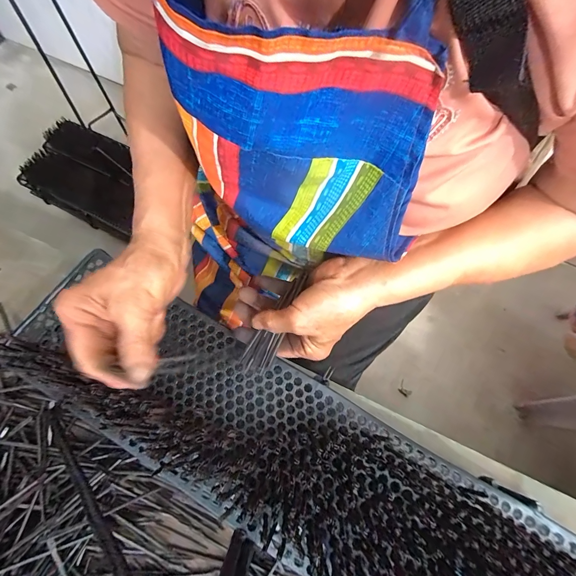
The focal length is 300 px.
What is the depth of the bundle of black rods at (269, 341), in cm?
30.6
